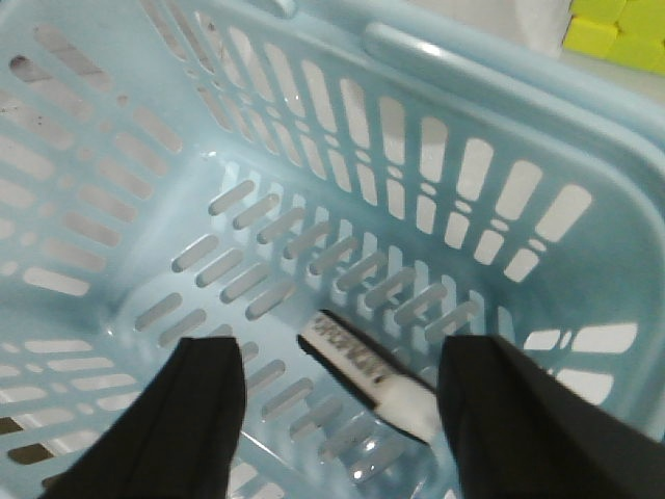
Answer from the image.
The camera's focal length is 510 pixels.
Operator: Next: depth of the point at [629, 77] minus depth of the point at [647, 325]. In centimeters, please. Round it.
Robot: Around 18 centimeters deeper.
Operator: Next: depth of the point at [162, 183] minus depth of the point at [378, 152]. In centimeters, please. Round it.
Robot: Around 11 centimeters deeper.
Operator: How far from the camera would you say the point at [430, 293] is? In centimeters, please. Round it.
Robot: About 33 centimeters.
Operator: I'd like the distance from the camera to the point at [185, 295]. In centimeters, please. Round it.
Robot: 36 centimeters from the camera.
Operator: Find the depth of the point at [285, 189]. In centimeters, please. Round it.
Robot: Looks like 36 centimeters.
